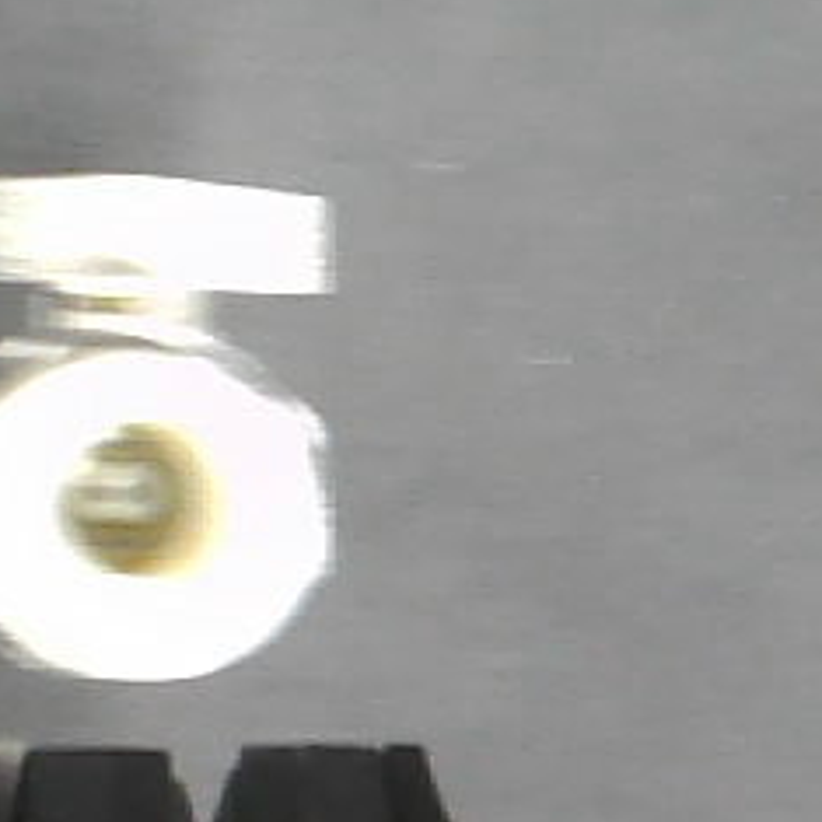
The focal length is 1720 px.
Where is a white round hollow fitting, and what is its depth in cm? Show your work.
Pixel: (124, 491)
Edges: (123, 346), (129, 681)
Apparent span = sqrt((129 - 123)**2 + (681 - 346)**2) = 335 px
Actual span ~ 3.7 cm
Distance = focal length * actual span / apparent span = 1720 * 3.7 / 335 = 19.0 cm
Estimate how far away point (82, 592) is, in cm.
19.1
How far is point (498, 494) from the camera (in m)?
0.28
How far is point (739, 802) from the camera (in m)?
0.28
